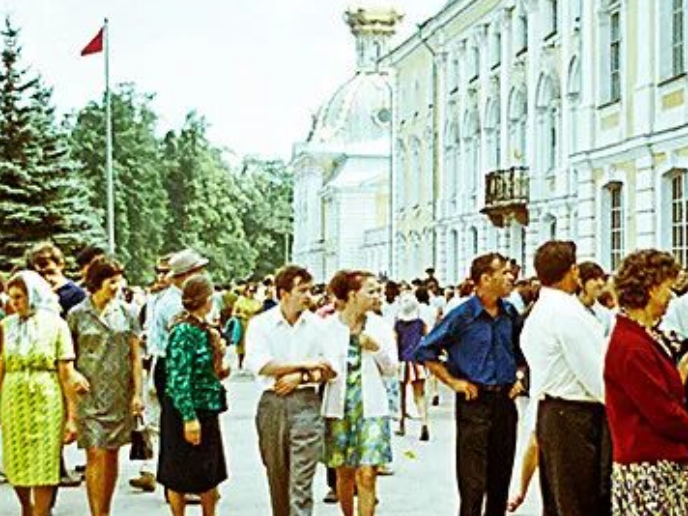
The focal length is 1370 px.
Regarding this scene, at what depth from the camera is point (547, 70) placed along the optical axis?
3544cm

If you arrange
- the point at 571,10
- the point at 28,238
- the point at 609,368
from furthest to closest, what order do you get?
the point at 28,238 > the point at 571,10 > the point at 609,368

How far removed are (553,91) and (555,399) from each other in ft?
93.2

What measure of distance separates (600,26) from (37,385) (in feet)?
65.1

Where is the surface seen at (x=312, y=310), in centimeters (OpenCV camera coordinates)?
(-23, 39, 1019)

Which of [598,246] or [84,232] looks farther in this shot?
[84,232]

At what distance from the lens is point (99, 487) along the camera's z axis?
35.2 ft

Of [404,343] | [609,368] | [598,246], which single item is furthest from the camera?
[598,246]

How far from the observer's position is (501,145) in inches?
1583

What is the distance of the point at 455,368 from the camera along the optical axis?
9.50 meters

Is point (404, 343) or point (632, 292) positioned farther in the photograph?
point (404, 343)

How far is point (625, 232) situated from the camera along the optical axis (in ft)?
85.7

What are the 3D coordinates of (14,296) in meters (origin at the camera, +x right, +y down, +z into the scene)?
(-2.51, 0.30, 10.62)

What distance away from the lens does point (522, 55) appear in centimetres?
3777

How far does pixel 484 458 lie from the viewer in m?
9.32

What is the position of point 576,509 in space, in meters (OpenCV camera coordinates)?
(1.27, 1.37, 7.36)

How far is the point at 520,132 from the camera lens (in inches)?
1514

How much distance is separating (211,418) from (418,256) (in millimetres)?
41269

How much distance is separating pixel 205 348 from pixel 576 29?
24.1m

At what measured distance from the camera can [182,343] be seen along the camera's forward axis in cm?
1047

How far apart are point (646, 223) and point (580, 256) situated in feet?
13.1

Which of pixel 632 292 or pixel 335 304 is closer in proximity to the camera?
pixel 632 292

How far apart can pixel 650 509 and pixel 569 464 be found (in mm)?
969
